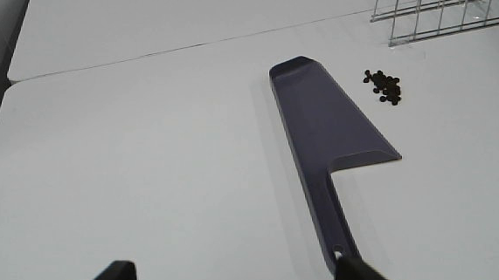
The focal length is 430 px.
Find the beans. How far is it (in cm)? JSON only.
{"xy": [383, 85], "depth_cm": 56.3}
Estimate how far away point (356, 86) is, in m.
0.573
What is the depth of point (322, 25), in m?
0.677
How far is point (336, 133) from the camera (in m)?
0.515
